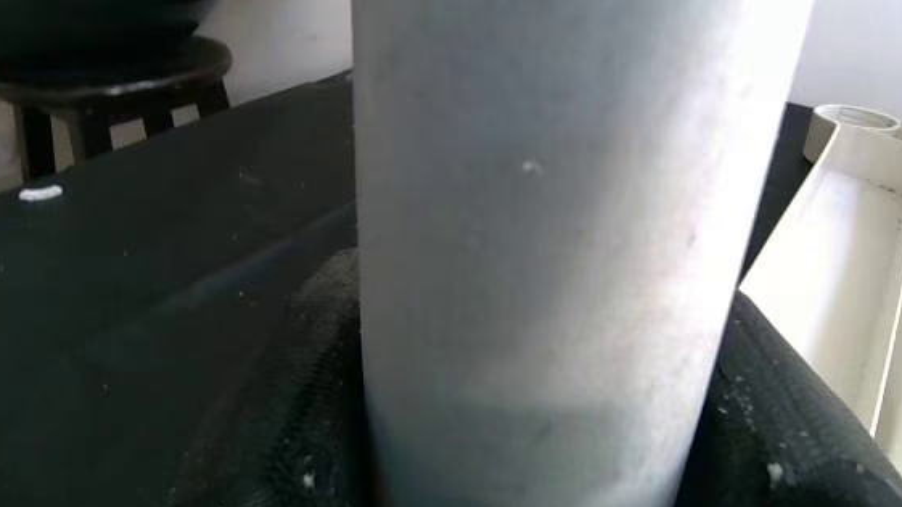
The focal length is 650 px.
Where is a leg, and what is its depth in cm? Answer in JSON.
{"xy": [574, 140], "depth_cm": 5.0}
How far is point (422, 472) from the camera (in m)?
0.062
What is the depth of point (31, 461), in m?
0.205
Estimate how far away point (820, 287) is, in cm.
30.3
